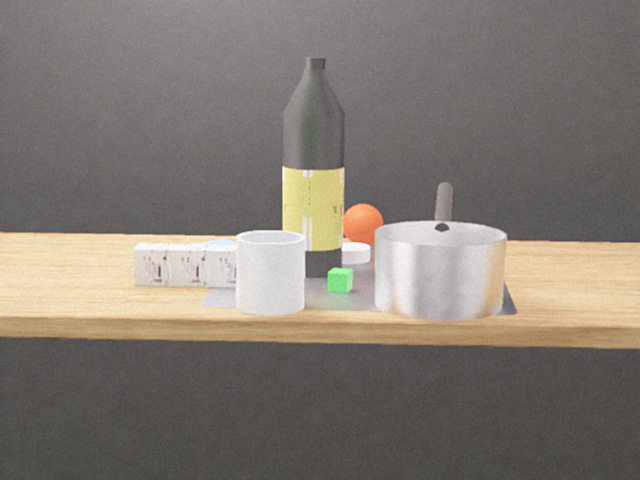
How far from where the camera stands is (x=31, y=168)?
7.040 feet

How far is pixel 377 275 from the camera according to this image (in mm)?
1425

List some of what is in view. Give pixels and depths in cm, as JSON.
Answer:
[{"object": "ball", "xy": [361, 224], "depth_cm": 178.6}, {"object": "block", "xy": [340, 280], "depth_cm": 150.4}]

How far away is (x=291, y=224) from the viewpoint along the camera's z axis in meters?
1.587

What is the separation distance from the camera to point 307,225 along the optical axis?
5.170 ft

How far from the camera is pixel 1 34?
209.7cm

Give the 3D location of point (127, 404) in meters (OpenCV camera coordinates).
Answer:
(-0.388, 0.332, 2.236)

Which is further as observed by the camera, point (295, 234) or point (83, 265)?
point (83, 265)

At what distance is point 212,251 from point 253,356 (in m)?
0.724

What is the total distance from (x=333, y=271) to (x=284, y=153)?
0.195 metres

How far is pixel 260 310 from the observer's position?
1.389m

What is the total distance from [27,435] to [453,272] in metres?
1.228

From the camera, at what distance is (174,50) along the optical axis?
2094 millimetres

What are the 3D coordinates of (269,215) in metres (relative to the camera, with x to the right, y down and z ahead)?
(-0.098, -0.048, 2.152)

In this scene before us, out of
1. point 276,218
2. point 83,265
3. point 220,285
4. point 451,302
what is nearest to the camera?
point 451,302

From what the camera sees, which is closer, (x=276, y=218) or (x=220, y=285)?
(x=220, y=285)

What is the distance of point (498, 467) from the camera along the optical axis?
2241mm

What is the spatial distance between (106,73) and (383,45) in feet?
1.730
